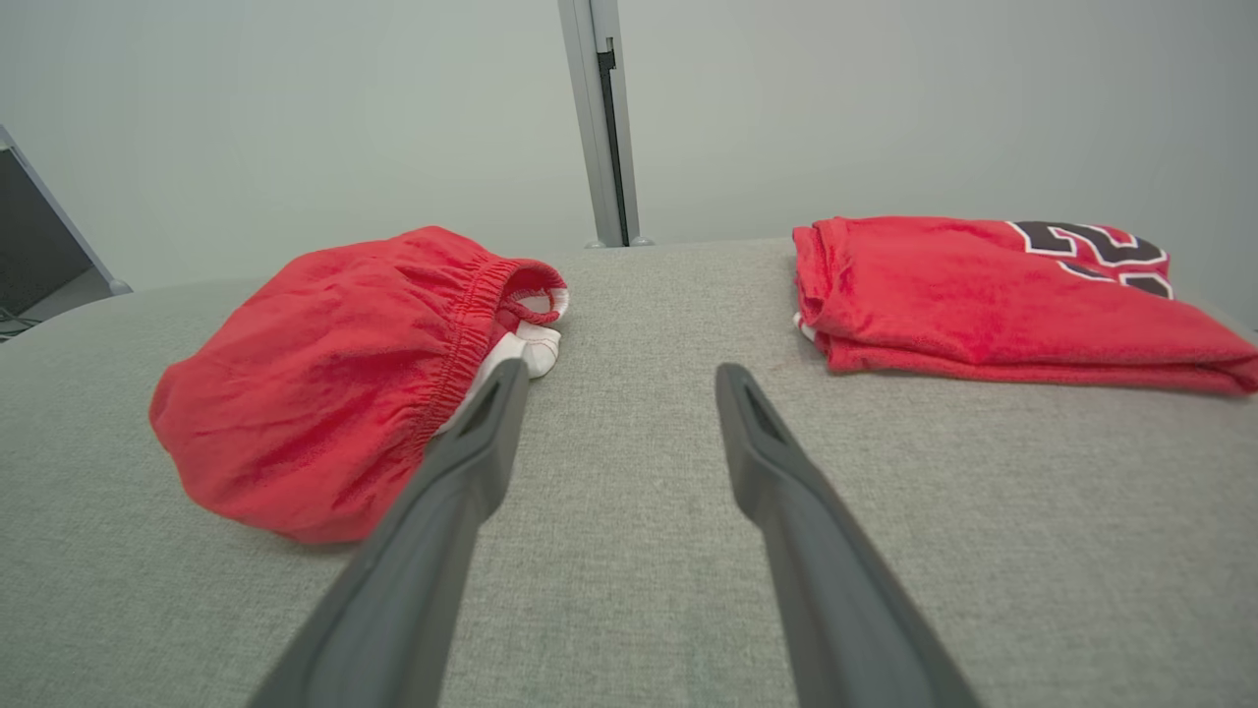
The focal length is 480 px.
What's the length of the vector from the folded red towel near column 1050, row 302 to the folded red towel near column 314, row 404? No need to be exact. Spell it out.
Thirty-four centimetres
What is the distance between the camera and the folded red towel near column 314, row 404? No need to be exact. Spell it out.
Eighteen centimetres
